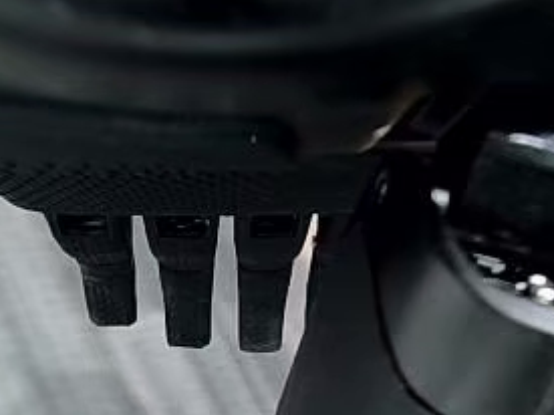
Estimate the distance that separates the point at column 234, row 385 and the point at column 99, row 260. (in inches) Reply in plain English.
Answer: Approximately 20.4 inches.
Estimate the distance that separates the point at column 152, row 355 and the point at column 452, row 407. (in inches) Reply in plain English.
Answer: Approximately 23.1 inches.
Estimate the distance that separates the point at column 144, row 144 and the point at column 31, row 252. (in inches) Reply in plain English.
Answer: Approximately 24.0 inches.
The point at column 452, row 407 — depth (inches)? Reply in plain English.
Answer: 2.3 inches or so.
